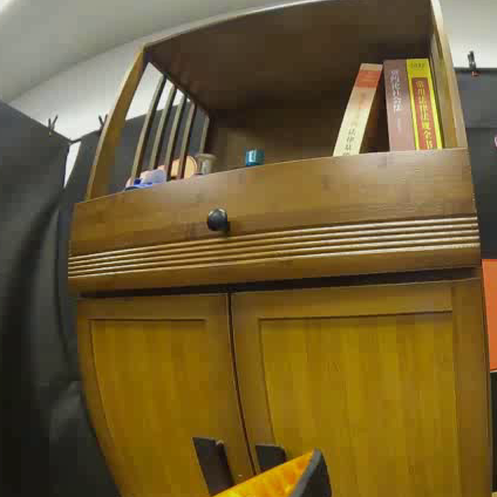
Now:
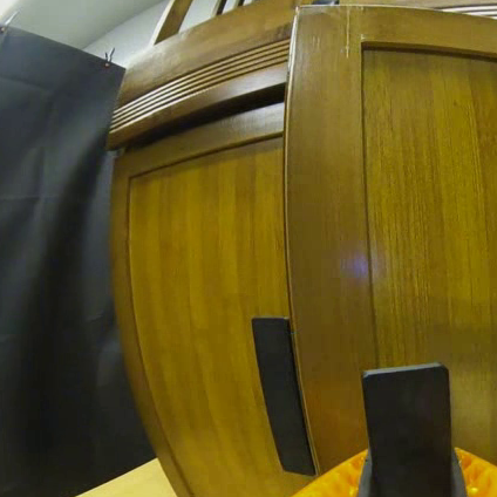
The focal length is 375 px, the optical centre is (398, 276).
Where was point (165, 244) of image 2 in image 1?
[125, 375]
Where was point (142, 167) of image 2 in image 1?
[98, 314]
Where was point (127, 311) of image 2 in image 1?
[99, 414]
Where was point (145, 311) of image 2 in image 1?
[114, 416]
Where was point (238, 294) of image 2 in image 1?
[181, 419]
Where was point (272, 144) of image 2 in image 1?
[194, 325]
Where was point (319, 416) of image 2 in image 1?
out of view
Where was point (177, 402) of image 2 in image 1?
[141, 476]
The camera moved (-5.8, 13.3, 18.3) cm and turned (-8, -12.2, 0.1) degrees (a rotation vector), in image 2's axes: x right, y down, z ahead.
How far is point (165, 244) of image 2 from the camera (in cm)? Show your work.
Same point in image 1: (125, 375)
Lens distortion: too large to triangulate
Estimated depth: about 32.5 cm
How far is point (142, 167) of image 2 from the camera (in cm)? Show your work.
Same point in image 1: (98, 314)
Lens distortion: too large to triangulate
Estimated depth: about 32.2 cm
